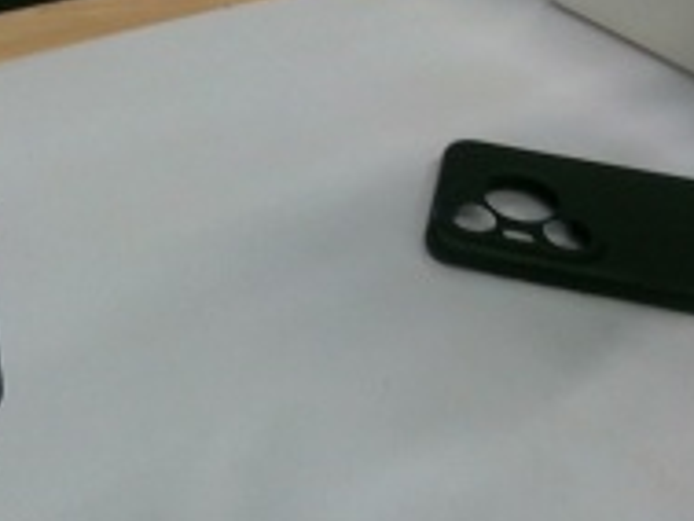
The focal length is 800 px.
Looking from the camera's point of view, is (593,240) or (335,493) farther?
(593,240)

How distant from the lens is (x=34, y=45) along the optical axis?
0.446 meters

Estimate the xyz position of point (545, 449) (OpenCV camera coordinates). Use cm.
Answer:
(5.9, 5.6, 24.3)

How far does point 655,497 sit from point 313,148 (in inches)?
7.70

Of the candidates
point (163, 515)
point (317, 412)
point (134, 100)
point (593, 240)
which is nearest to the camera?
point (163, 515)

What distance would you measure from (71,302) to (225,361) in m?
0.060

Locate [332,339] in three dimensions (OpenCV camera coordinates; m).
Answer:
(-0.005, 0.026, 0.269)

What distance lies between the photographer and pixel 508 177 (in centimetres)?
32.9

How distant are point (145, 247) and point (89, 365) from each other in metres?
0.058

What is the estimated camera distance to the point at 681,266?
297mm

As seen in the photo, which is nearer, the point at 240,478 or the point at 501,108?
the point at 240,478

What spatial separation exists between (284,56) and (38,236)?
0.577 ft

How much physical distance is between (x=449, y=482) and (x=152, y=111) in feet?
0.730

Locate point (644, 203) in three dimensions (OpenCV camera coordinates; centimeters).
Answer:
(11.8, -2.3, 32.3)

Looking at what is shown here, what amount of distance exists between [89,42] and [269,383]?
0.814 feet

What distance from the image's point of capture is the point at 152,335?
0.864 ft

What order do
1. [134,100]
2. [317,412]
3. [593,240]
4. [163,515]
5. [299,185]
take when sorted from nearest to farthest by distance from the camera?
[163,515] < [317,412] < [593,240] < [299,185] < [134,100]

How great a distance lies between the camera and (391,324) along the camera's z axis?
276 mm

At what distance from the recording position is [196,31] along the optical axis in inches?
16.91

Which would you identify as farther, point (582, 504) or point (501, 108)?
point (501, 108)

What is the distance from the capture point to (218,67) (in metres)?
0.401

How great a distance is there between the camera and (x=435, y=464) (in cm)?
23.6

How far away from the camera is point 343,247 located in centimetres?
30.5
